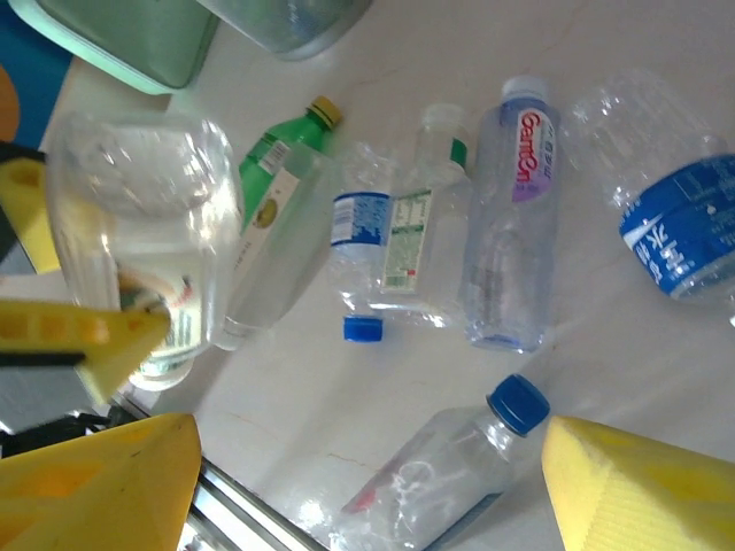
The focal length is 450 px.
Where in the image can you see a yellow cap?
(326,111)

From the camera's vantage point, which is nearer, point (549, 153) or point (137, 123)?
point (137, 123)

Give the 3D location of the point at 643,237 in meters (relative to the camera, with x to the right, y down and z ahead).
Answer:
(0.140, -0.019, 0.225)

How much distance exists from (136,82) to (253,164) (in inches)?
14.73

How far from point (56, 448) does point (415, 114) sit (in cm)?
38.5

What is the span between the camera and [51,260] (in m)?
0.179

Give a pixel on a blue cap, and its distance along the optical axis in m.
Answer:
[519,405], 0.253 m

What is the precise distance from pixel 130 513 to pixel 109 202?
10.9 cm

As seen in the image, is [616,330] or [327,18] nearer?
[616,330]

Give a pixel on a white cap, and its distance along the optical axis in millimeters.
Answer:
[525, 87], 297 millimeters

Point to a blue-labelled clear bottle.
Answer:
(678,218)

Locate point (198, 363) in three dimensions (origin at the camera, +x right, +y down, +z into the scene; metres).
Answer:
(-0.187, 0.098, 0.503)

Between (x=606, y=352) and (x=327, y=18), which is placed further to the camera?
(x=327, y=18)

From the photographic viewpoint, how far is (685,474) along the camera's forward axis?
71 mm

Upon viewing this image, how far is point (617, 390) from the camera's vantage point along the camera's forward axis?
0.258 metres

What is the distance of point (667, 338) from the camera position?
0.250 m

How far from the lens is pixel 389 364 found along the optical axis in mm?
354

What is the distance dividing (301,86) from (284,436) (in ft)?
1.251

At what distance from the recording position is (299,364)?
0.411 meters

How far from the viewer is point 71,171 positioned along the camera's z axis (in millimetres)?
144

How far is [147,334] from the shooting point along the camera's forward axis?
169 millimetres
